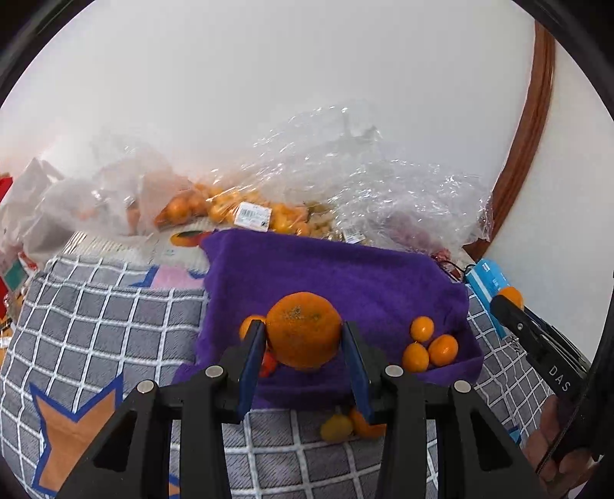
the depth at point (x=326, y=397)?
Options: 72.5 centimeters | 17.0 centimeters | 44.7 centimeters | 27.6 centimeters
17.0 centimeters
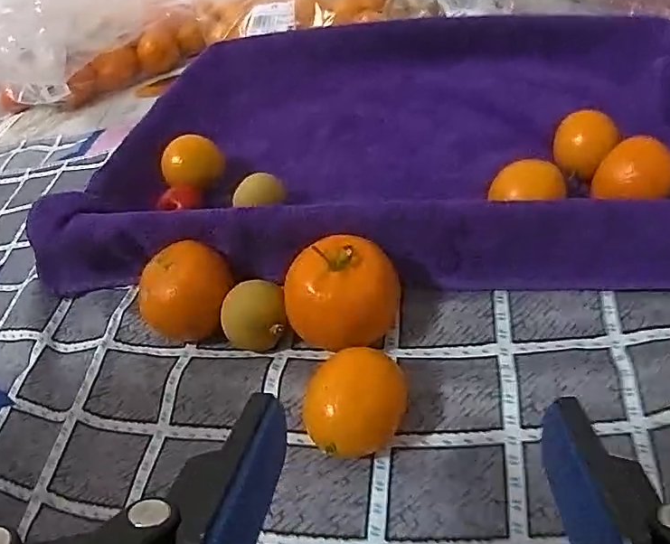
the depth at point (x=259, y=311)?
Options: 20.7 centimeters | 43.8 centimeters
20.7 centimeters
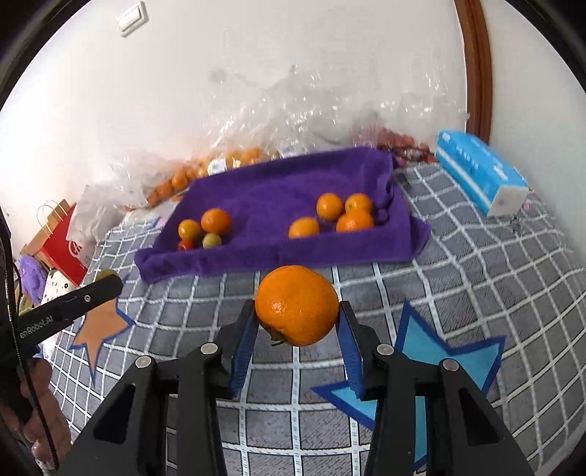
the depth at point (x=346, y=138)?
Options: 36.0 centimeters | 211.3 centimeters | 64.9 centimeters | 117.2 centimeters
36.0 centimeters
